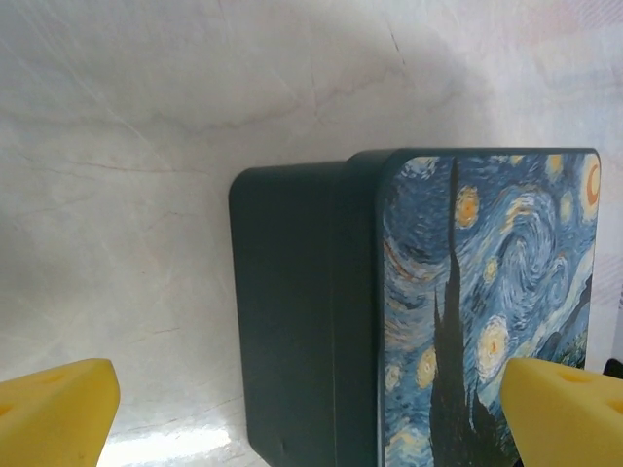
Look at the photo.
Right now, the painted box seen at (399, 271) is 3 cm from the gripper tips.
